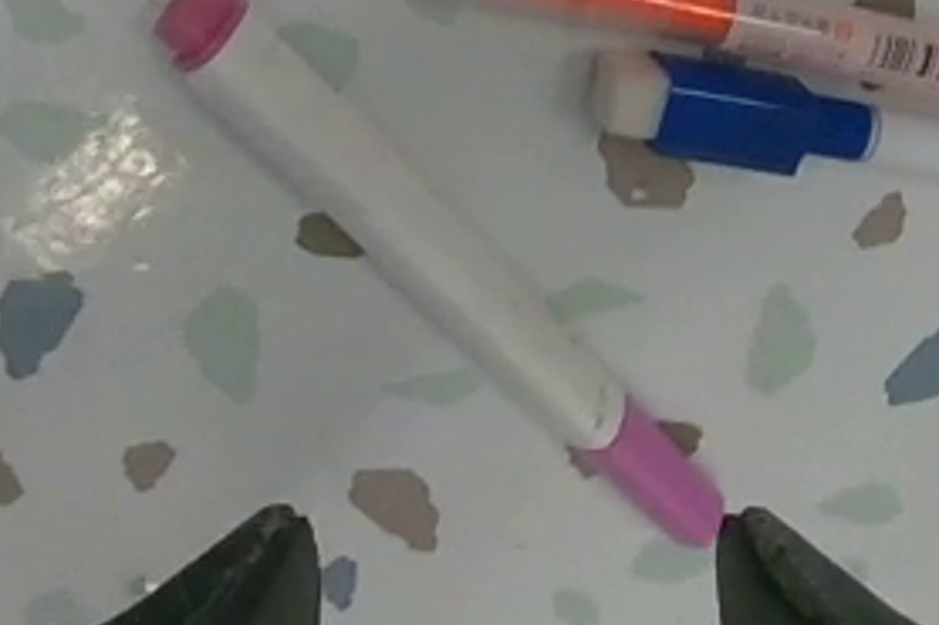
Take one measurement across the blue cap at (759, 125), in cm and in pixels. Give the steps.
True size ≈ 1.4 cm
Opposite edges: (753, 170), (768, 73)
Size in the image = √((768 - 753)² + (170 - 73)²) = 98 px
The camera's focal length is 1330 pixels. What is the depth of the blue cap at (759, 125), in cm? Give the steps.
Depth = focal length · true size / size in the image = 1330 · 1.4 / 98 = 19.0 cm
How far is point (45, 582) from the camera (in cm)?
22.3
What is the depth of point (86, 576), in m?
0.224
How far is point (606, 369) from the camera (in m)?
0.219
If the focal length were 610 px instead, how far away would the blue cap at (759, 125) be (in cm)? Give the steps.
Depth = focal length · true size / size in the image = 610 · 1.4 / 98 = 8.7 cm
